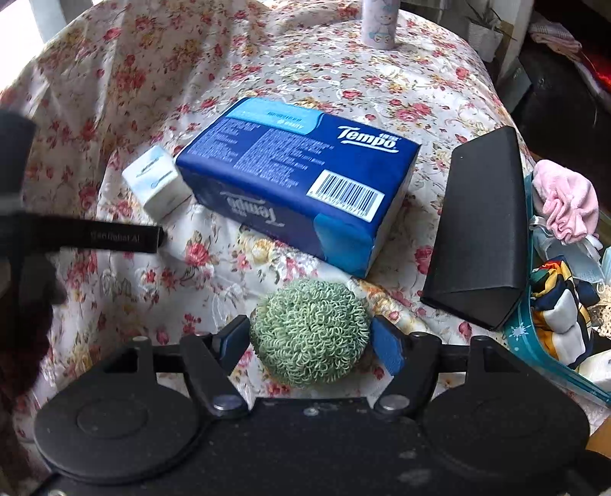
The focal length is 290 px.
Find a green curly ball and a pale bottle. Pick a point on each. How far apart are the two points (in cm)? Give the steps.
Green curly ball: at (311, 332), depth ≈ 11.7 cm
Pale bottle: at (379, 22), depth ≈ 34.3 cm
Difference across the image ≈ 41.9 cm
Depth difference = 34.3 − 11.7 = 22.6 cm
Total distance = √(difference across the image² + depth difference²) = √(41.9² + 22.6²) = 47.6 cm
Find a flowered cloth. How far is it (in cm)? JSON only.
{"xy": [267, 76], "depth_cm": 33.6}
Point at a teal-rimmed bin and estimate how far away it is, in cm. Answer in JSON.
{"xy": [523, 335], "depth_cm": 14.1}
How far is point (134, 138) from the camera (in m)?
0.28
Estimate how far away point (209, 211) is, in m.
0.22
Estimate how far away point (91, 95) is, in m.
0.21
